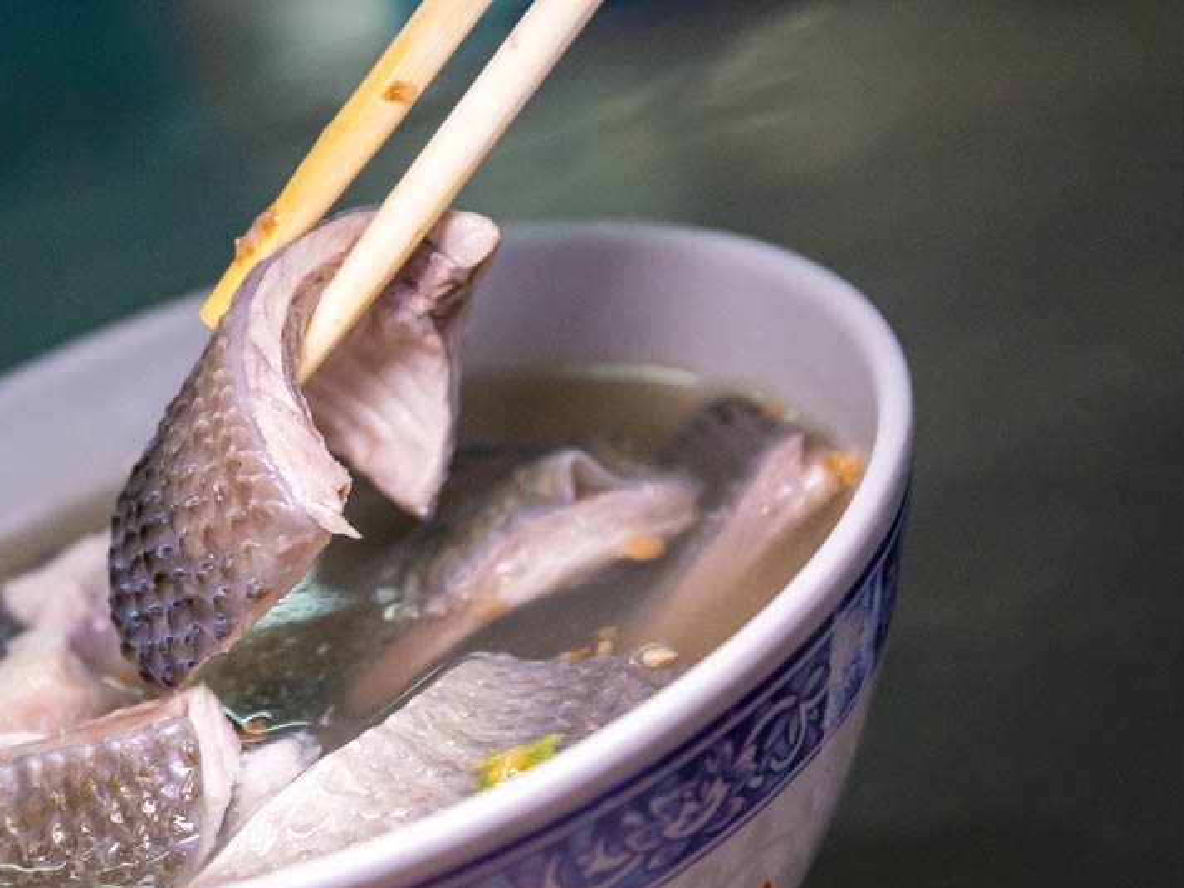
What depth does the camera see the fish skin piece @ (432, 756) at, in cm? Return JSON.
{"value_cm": 30.9}

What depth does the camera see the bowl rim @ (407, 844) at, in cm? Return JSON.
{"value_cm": 27.0}

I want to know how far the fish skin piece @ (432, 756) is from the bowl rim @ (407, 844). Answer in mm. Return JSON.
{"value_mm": 39}

